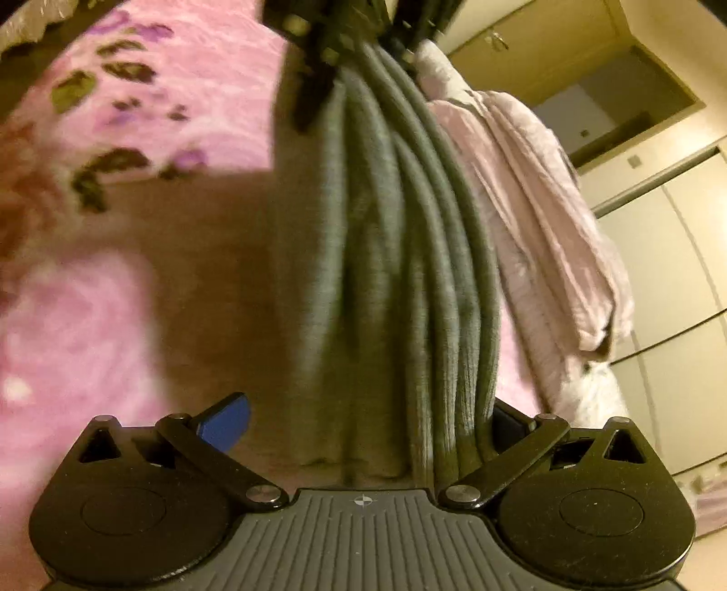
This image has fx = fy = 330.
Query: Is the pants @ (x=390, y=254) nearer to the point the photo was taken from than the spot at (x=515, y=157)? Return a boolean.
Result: True
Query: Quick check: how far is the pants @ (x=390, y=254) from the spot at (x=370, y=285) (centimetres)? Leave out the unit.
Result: 1.4
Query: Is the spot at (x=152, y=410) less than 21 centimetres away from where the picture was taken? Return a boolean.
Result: True
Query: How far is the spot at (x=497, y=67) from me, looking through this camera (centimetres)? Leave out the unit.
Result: 167.6
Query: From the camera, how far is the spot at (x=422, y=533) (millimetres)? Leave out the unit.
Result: 44
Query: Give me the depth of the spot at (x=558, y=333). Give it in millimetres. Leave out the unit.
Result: 510
